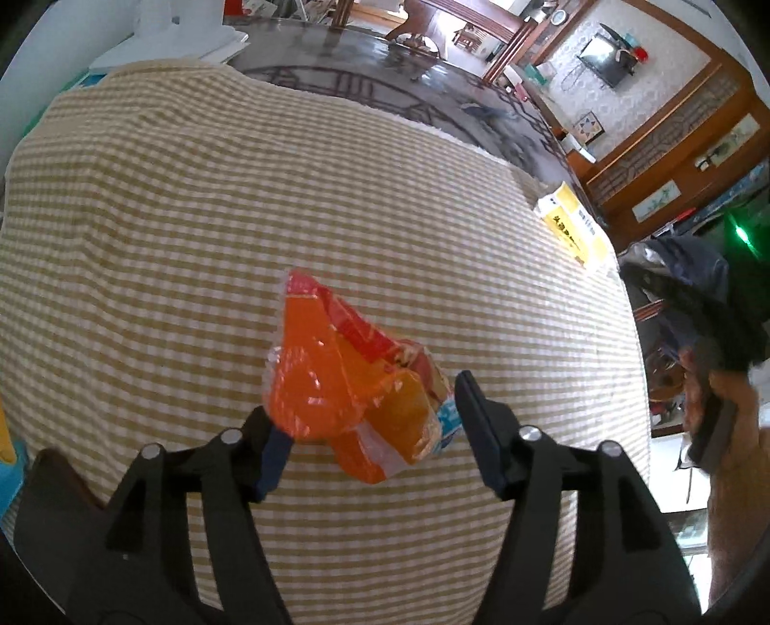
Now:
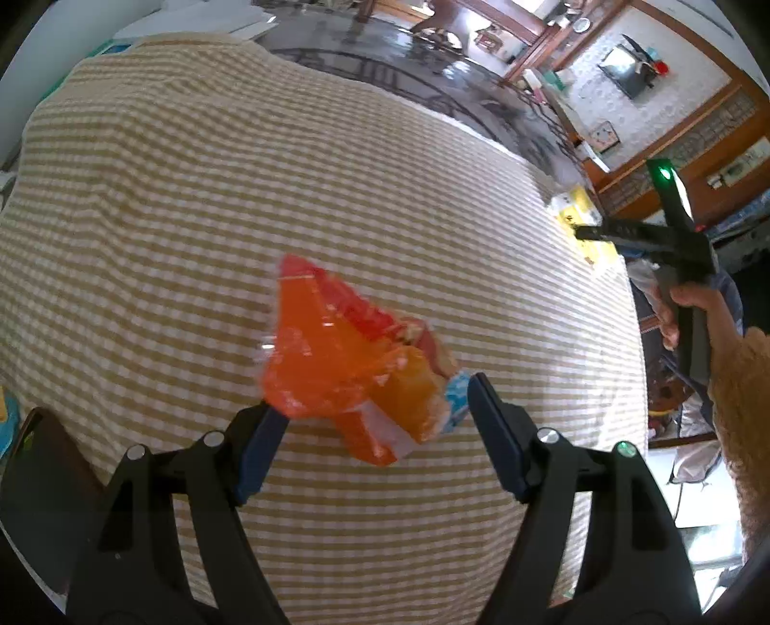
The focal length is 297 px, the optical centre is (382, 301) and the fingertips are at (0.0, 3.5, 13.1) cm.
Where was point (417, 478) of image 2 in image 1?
[416, 495]
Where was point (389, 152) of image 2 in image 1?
[368, 169]
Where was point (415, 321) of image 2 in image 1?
[411, 344]
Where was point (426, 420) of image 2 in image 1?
[418, 442]
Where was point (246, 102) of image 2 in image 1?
[222, 129]
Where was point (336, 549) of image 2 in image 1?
[343, 567]
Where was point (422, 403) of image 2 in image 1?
[416, 425]
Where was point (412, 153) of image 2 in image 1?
[392, 167]
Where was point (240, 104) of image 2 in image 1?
[216, 132]
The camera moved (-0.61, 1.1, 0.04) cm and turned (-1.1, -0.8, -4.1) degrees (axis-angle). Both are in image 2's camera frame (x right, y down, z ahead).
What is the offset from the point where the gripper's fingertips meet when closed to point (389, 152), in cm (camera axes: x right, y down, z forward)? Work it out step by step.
Match in image 1: (368, 169)
Lens distortion: too large to triangulate
Estimated depth ≈ 23.1 cm
Right of the camera ≈ 0.6 cm
Down from the camera ≈ -12.7 cm
Offset = (right, down, depth) - fingertips = (0.6, -12.7, 23.1) - (0.0, 3.5, 13.1) = (0.6, -16.2, 10.0) cm
Would closing now pinch that exact spot? no
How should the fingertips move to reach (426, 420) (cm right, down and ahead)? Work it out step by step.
Match in image 1: (418, 442)
Lens distortion: too large to triangulate
Estimated depth ≈ 11.5 cm
Right of the camera ≈ 1.8 cm
Down from the camera ≈ 4.9 cm
Offset = (right, down, depth) - fingertips = (1.8, 4.9, 11.5) - (0.0, 3.5, 13.1) = (1.8, 1.4, -1.6) cm
Would closing now pinch that exact spot? yes
